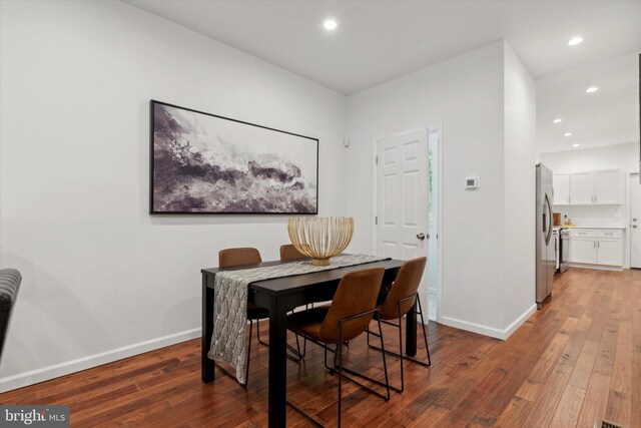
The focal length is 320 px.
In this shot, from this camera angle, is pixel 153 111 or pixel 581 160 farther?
pixel 581 160

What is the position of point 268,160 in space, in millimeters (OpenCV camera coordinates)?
(-558, -574, 3508)

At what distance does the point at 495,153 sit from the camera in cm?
309

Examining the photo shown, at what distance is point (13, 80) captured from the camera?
2.10 m

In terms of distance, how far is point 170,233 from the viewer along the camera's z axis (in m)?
2.83

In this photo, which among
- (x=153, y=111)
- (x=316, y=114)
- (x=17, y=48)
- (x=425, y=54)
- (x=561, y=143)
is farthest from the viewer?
(x=561, y=143)

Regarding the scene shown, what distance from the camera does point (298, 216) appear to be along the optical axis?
3859mm

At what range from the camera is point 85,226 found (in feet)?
7.82

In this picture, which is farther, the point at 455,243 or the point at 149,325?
the point at 455,243

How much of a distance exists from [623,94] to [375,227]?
384 centimetres

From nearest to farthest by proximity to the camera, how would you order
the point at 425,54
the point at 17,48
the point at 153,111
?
1. the point at 17,48
2. the point at 153,111
3. the point at 425,54

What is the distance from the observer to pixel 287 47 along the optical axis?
10.8 feet

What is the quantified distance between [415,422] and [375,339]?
1214mm

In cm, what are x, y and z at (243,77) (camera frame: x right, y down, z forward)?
(-80, -141, 337)

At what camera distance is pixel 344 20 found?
282 cm

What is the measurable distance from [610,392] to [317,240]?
213cm

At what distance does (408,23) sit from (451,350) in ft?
9.36

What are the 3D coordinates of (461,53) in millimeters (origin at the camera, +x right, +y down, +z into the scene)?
(1452, -1653, 3346)

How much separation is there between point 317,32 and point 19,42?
7.25 feet

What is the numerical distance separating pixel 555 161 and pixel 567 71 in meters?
5.08

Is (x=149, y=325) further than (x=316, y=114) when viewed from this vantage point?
No

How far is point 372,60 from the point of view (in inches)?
139

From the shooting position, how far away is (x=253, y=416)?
6.01 feet
